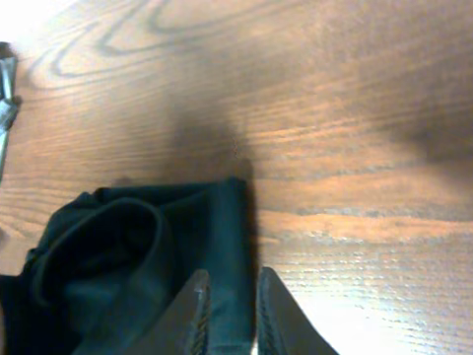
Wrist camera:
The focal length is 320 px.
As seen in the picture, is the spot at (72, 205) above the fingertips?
yes

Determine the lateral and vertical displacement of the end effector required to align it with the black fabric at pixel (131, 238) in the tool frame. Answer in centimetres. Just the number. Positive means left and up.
[9.2, -9.6]

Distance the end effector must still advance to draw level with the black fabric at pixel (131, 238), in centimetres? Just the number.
16.1

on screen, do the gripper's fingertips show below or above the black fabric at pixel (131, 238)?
below

